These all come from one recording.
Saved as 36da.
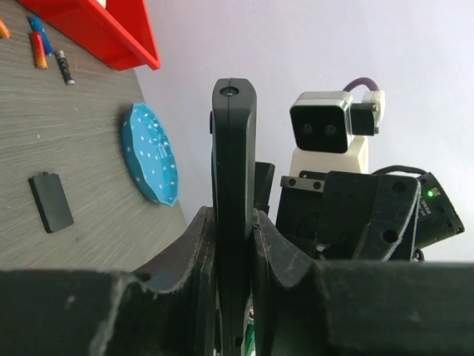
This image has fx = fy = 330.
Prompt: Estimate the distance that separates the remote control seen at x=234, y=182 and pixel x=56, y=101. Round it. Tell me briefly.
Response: Roughly 0.37 metres.

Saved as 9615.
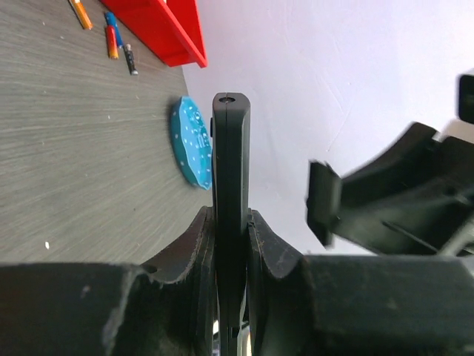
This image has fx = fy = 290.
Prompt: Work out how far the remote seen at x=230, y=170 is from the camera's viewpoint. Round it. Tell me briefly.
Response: 0.10 metres or so.

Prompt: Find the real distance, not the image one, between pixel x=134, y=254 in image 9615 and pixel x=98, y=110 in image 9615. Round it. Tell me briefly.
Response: Straight line: 0.17 metres.

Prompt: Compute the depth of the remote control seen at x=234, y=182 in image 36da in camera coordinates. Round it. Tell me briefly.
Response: Somewhere near 0.10 metres.

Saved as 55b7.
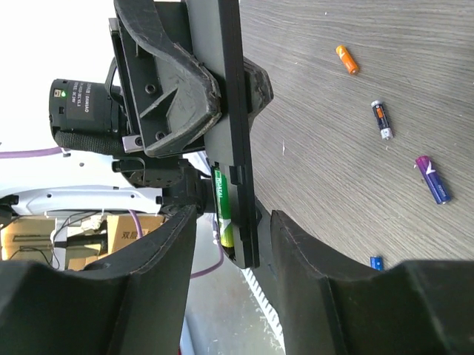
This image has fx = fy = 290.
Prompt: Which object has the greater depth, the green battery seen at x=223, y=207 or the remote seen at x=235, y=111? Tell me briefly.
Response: The green battery is more distant.

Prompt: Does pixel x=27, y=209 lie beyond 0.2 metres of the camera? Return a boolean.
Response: True

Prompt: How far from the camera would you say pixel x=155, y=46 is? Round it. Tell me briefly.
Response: I'd estimate 0.14 metres.

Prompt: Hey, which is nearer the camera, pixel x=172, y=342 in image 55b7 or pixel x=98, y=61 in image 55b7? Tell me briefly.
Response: Pixel x=172, y=342 in image 55b7 is nearer the lens.

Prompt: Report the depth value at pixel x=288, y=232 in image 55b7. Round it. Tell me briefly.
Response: The camera is 0.11 metres from pixel x=288, y=232 in image 55b7.

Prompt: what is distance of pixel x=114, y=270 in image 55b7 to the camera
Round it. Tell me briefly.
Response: Depth: 0.07 metres.

